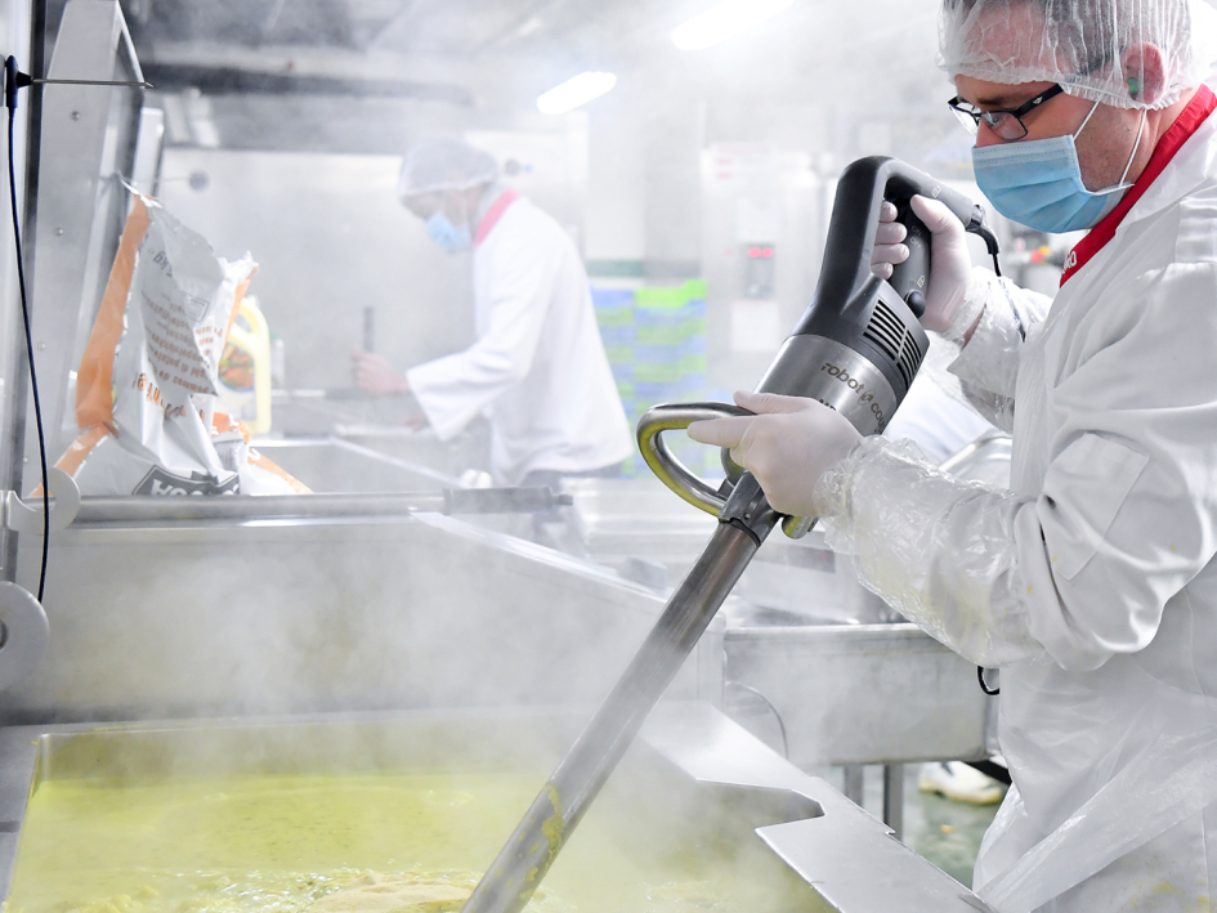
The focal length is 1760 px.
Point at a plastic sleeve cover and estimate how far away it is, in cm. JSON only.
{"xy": [931, 547], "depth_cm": 158.1}
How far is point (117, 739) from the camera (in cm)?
205.4
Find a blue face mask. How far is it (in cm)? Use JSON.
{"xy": [1047, 182], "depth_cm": 172.3}
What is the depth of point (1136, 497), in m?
1.48
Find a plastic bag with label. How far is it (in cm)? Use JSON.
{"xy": [165, 374], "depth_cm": 232.8}
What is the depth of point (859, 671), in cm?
253.4
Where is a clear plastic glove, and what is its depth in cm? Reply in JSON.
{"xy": [782, 444], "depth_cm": 163.3}
